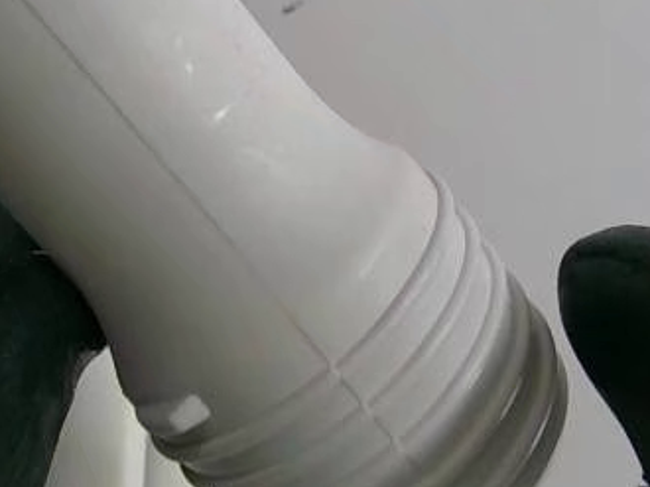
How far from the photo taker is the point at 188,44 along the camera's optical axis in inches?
2.95

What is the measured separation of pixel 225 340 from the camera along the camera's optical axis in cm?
7.9

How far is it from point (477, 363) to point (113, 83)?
47 mm

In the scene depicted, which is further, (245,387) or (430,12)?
(430,12)

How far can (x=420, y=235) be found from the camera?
0.084m

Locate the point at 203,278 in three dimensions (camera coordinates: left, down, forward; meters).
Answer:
(0.012, 0.003, 0.078)

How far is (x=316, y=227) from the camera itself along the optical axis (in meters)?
0.079

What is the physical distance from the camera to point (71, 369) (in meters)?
0.085

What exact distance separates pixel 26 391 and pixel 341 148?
39 millimetres

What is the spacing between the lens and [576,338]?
0.315 ft

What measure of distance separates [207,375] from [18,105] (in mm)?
32

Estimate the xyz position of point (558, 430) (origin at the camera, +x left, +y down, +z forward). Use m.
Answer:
(-0.027, 0.021, 0.096)

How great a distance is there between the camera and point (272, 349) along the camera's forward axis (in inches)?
3.13

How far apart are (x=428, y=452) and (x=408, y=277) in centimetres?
1.8

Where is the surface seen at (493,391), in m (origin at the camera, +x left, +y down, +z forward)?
(-0.018, 0.015, 0.087)

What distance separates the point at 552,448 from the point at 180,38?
0.203 ft

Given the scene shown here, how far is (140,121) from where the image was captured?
7.5 centimetres

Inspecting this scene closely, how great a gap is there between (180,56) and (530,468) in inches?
2.28

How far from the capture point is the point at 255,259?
7.8cm
